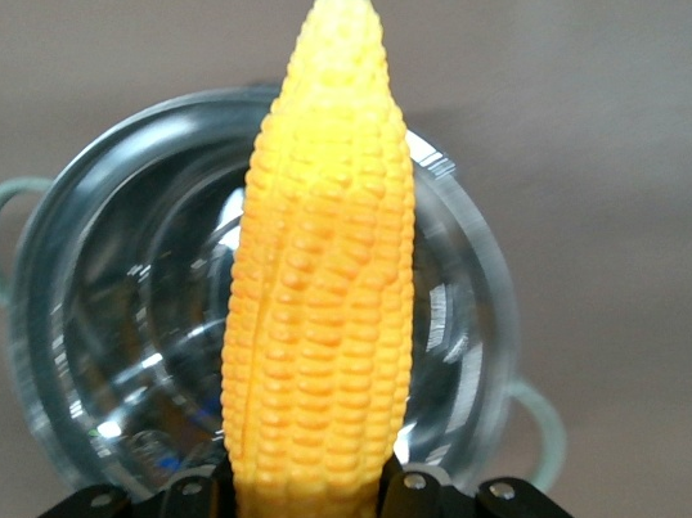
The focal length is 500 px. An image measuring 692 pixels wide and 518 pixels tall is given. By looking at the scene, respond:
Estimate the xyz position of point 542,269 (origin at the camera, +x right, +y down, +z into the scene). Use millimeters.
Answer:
(134, 7, 339)

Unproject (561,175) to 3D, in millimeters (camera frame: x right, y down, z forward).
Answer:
(143, -56, 328)

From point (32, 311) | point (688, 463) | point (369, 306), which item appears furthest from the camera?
point (688, 463)

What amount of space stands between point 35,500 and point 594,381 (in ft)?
1.493

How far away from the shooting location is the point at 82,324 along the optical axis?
0.227m

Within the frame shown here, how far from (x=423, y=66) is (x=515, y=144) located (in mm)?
80

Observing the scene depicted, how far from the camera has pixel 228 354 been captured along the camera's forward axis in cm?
12.9

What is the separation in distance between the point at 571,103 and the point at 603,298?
5.23 inches

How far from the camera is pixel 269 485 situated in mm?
122

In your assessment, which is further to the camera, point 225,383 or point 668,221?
point 668,221

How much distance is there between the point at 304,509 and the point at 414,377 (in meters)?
0.124

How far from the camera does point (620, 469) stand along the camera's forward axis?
0.353 meters

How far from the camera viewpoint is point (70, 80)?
1.174 ft

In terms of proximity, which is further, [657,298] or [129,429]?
[657,298]

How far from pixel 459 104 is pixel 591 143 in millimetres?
89

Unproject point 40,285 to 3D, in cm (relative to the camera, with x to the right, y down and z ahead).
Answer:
(-13.2, 1.2, 21.4)

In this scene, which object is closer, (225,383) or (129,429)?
(225,383)

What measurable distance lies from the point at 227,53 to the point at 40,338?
223 millimetres

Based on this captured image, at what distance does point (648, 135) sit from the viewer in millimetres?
318

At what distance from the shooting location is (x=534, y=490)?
4.32 inches

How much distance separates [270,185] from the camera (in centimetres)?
12.2

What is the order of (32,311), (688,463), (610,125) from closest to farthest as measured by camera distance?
(32,311) < (610,125) < (688,463)

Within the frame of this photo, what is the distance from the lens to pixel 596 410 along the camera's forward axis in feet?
1.144
